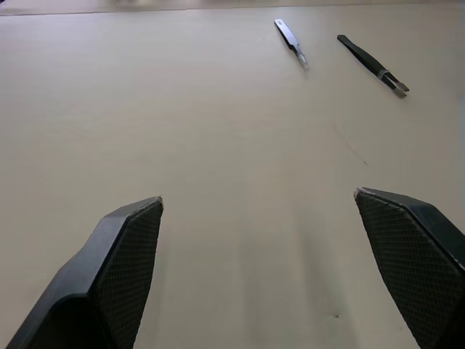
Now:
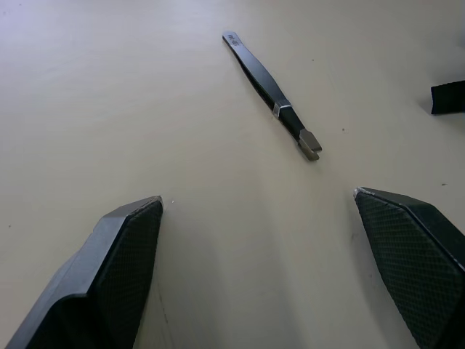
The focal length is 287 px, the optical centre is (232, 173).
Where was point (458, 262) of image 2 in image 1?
on the gripper
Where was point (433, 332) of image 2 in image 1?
on the gripper
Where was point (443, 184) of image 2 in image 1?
out of view
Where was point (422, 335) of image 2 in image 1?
on the gripper
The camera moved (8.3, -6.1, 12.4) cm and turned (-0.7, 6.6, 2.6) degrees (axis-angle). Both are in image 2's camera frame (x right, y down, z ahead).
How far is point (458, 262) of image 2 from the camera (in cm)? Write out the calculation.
In image 1: it moves with the camera, so can't triangulate
Estimated depth ≈ 5.7 cm
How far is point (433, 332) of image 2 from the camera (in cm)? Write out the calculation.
In image 1: it moves with the camera, so can't triangulate
Estimated depth ≈ 6.4 cm
